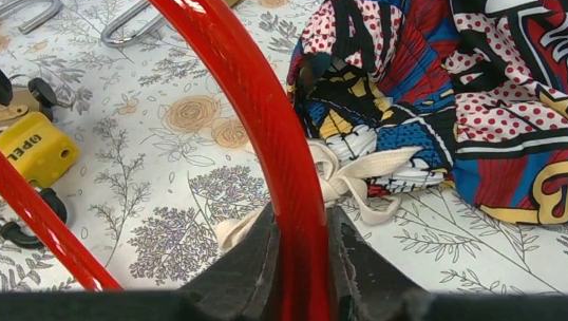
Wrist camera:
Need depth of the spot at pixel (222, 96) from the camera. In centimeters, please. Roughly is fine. Roughly 34 cm.
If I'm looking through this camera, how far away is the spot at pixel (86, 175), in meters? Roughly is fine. Roughly 0.30 m.
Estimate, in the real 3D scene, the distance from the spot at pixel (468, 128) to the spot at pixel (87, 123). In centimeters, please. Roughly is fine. Roughly 26 cm.
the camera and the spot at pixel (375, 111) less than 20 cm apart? No.
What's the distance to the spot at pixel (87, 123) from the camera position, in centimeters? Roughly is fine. Roughly 34 cm.
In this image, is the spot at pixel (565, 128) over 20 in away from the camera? No.
